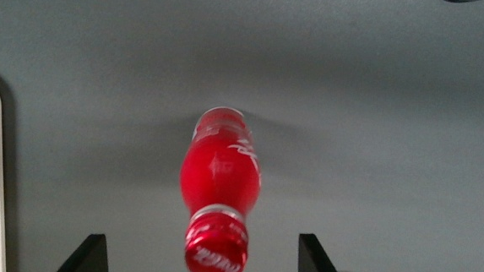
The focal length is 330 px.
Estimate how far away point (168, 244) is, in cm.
33.8
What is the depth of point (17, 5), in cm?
28.0
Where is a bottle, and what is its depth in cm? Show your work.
Position in the image: (220, 175)
Edge pixels: (182, 195), (258, 195)
Size in the image = 258 − 182 = 76 px
Actual size ≈ 4.1 cm
Depth = focal length × actual size / size in the image = 330 × 4.1 / 76 = 17.8 cm
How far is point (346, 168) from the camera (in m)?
0.314
